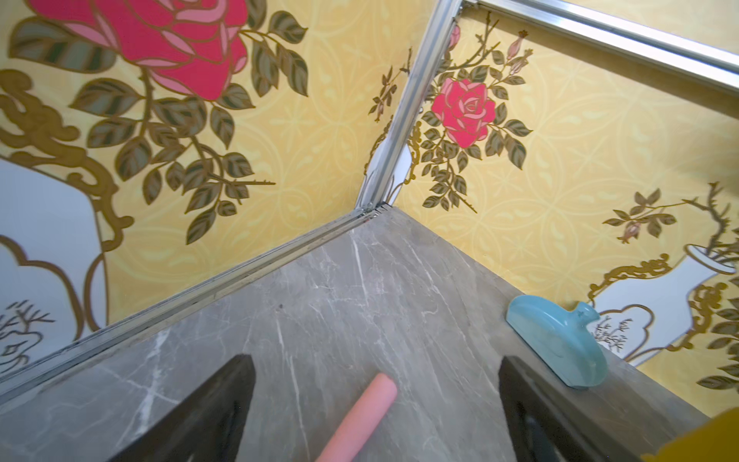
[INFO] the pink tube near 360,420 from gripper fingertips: 14.6 centimeters
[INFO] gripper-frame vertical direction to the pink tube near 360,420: down
